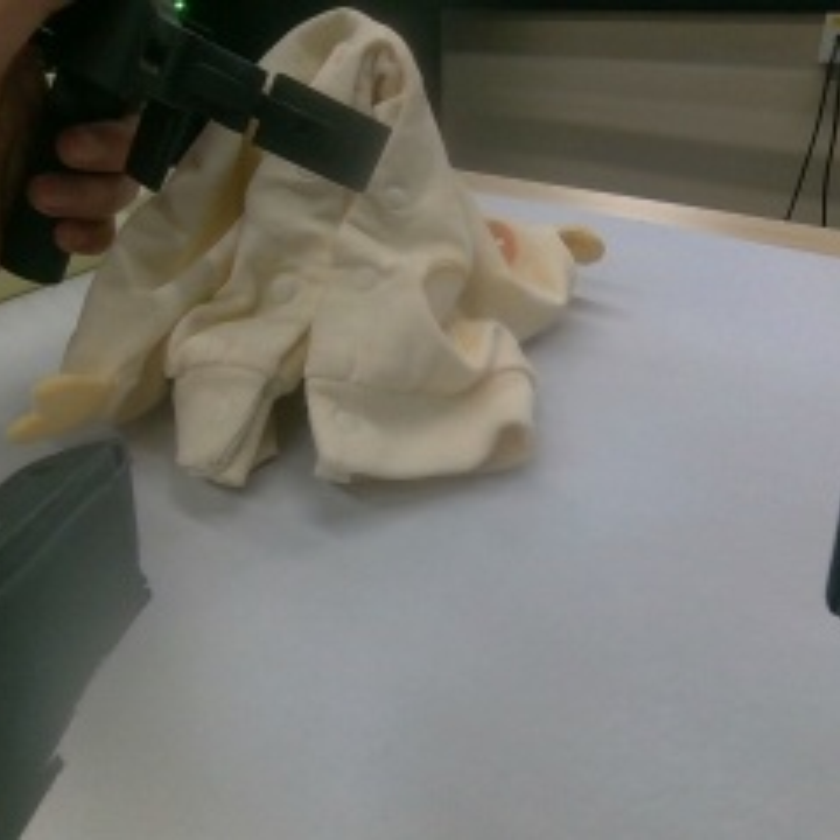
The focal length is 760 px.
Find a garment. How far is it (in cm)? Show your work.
Location: (281, 285)
Edge pixels: (148, 204), (531, 417)
Size in pixels = sqrt((531 - 148)^2 + (417 - 204)^2) = 438 px
Real size: about 15.1 cm
Depth = focal length * real size / size in pixels = 760 * 15.1 / 438 = 26.2 cm
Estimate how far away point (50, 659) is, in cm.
7.0
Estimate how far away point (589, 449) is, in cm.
26.3
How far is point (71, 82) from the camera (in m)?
0.24
